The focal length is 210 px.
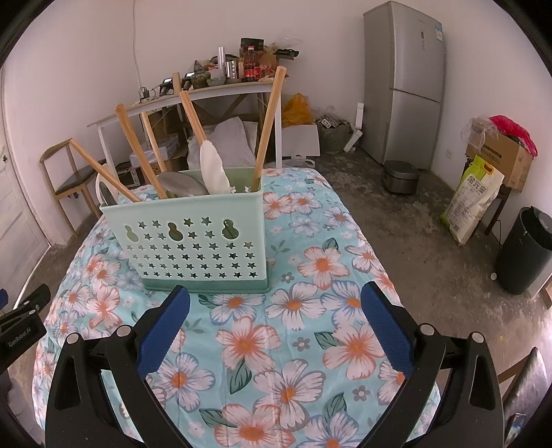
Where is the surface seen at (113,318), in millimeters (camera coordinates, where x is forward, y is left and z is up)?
(205, 214, -122)

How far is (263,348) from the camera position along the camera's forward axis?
0.199 metres

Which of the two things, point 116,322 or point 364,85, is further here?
point 364,85

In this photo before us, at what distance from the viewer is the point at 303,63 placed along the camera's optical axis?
5.365 feet

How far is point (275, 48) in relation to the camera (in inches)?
57.04

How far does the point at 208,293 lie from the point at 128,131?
20.8 centimetres

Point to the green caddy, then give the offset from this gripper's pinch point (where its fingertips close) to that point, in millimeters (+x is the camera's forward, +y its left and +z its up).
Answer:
[193, 248], offset (87, 86, 14)

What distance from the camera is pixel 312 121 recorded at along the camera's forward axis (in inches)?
71.03

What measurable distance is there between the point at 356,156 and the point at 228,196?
2070 mm

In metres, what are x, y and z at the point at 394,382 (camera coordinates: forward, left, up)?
(0.152, -0.128, -0.164)

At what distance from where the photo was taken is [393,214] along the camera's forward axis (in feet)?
3.962

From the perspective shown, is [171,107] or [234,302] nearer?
[234,302]

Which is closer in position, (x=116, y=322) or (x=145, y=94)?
(x=116, y=322)

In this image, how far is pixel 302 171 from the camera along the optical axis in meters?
0.492

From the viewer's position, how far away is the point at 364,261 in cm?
28.6

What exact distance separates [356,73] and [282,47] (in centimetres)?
80.5

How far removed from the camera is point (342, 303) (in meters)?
0.233

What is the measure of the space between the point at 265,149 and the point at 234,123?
4.774 feet
